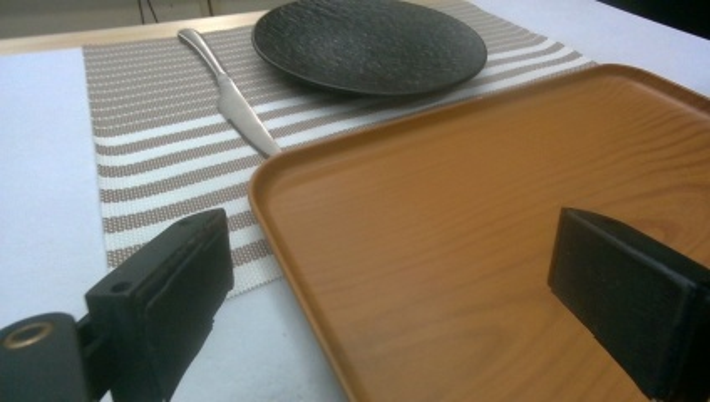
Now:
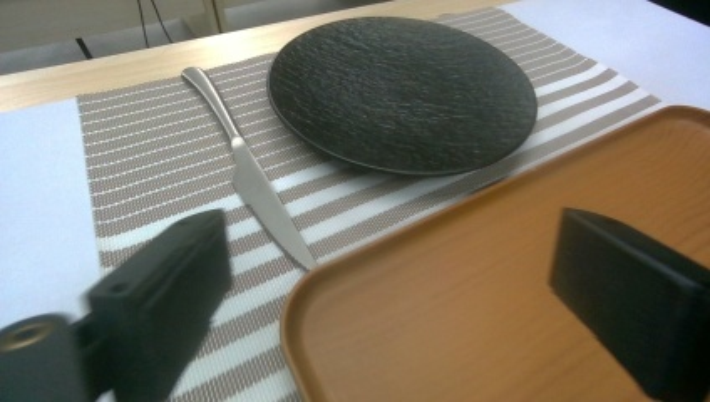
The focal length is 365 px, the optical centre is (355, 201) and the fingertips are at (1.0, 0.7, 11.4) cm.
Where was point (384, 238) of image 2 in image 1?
[343, 137]
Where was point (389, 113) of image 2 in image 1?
[357, 54]
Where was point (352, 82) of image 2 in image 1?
[326, 39]
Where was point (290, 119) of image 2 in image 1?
[271, 58]
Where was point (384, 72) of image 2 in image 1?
[354, 32]
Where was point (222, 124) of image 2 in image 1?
[210, 68]
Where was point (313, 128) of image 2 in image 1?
[291, 65]
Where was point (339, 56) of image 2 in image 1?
[317, 23]
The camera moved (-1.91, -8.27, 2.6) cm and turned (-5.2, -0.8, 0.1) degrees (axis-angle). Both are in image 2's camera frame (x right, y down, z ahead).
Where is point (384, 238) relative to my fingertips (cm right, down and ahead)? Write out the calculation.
In image 1: (343, 137)
Lens distortion: small
Without the rotation = (343, 137) rotated by (5.2, 0.8, -0.1) degrees = (348, 102)
Shift in y = 102 − 238 = -136 px
Pixels from centre = 102 − 201 = -99 px
Depth = (focal length × move down − pixels from centre × move ahead) / shift = (365 × (-8.27) − (-99) × 2.6) / (-136) = (-3018.55 − (-257.4)) / (-136) = -2761.15 / (-136) = 20.3 cm
Right of the camera = (x − centre x) × depth / focal length = (384 − 355) × 20.3 / 365 = 1.6 cm
Down from the camera = (y − centre y) × depth / focal length = (238 − 201) × 20.3 / 365 = 2.1 cm
From the fingertips = (right, down, depth) − fingertips = (1.6, 2.1, 20.3) − (1.0, 0.7, 11.4) = (0.6, 1.4, 8.9) cm
Would the fingertips close on that exact spot? no
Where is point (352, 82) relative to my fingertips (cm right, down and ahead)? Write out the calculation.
In image 1: (326, 39)
Lens distortion: small
Without the rotation = (326, 39) rotated by (5.2, 0.8, -0.1) degrees = (330, -2)
Shift in y = -2 − 82 = -84 px
Pixels from centre = -2 − 201 = -203 px
Depth = (focal length × move down − pixels from centre × move ahead) / shift = (365 × (-8.27) − (-203) × 2.6) / (-84) = (-3018.55 − (-527.8)) / (-84) = -2490.75 / (-84) = 29.7 cm
Right of the camera = (x − centre x) × depth / focal length = (352 − 355) × 29.7 / 365 = -0.2 cm
Down from the camera = (y − centre y) × depth / focal length = (82 − 201) × 29.7 / 365 = -9.7 cm
From the fingertips = (right, down, depth) − fingertips = (-0.2, -9.7, 29.7) − (1.0, 0.7, 11.4) = (-1.2, -10.4, 18.3) cm
Would the fingertips close on that exact spot? no
